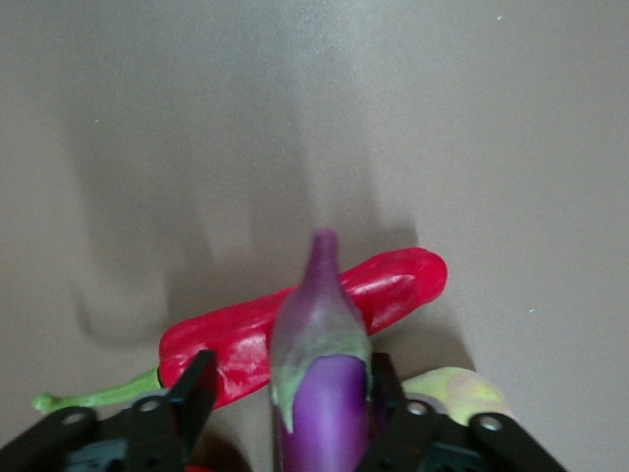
### How far is the surface at (63, 137) located from the surface at (278, 224)?
[A] 6.4cm
[B] 11.5cm
[C] 2.0cm
[D] 3.6cm
B

### closer one? the surface at (442, 458) / the surface at (286, 237)
[A] the surface at (442, 458)
[B] the surface at (286, 237)
A

### What's the range from the camera to the surface at (63, 137)?
[A] 1.9cm
[B] 4.1cm
[C] 8.7cm
[D] 18.7cm
D

### Tell me whether the surface at (295, 339) is closer to the camera than the surface at (123, 286).
[A] No
[B] Yes
B

### Depth reading at the surface at (278, 224)?
[A] 19.1cm
[B] 9.4cm
A

### From this vantage point, how far off is the surface at (559, 134)?
[A] 10.8cm
[B] 32.4cm
[C] 18.7cm
[D] 6.2cm
C

